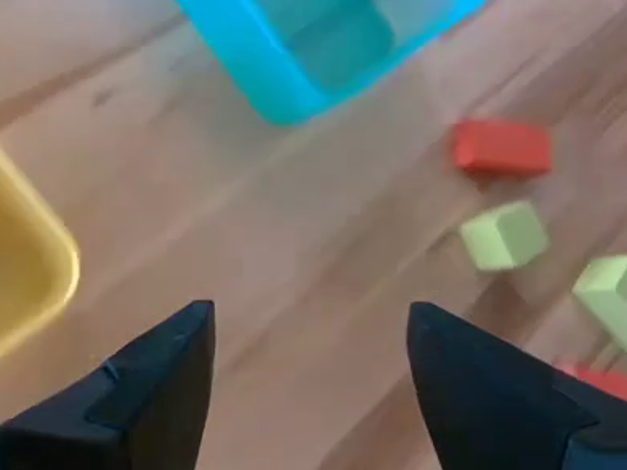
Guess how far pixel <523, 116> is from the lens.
357 millimeters
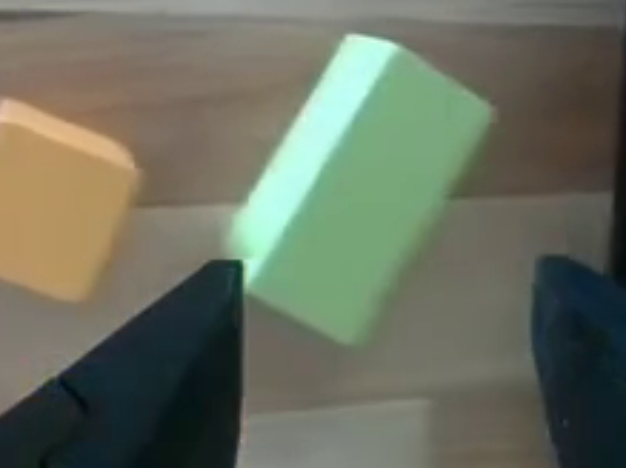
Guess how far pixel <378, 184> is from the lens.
196 millimeters
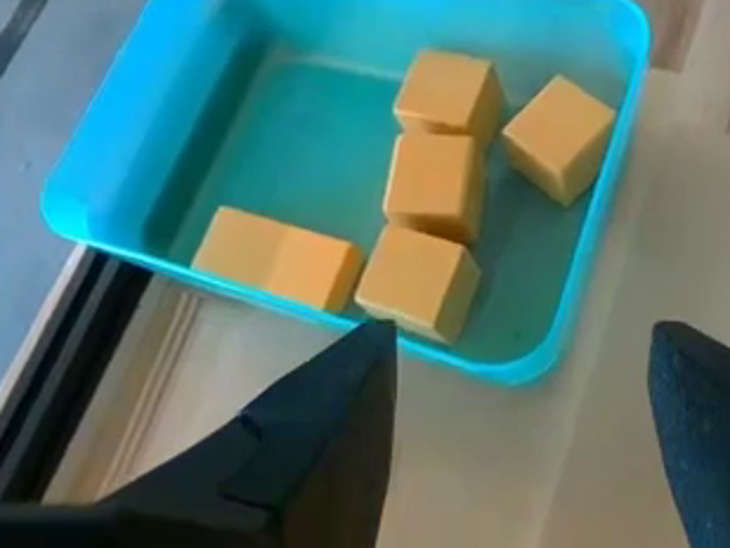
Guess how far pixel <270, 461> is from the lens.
68 millimeters
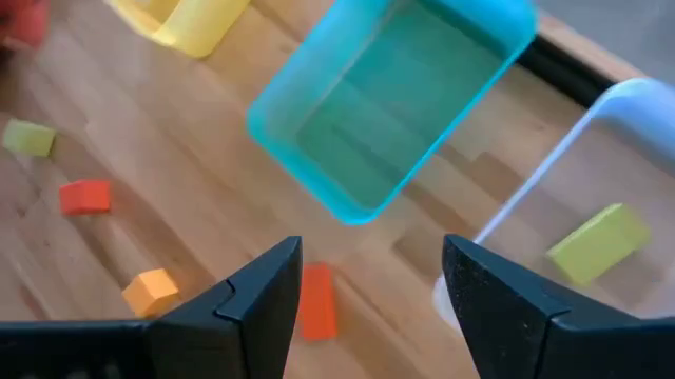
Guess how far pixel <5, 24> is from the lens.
422 millimeters
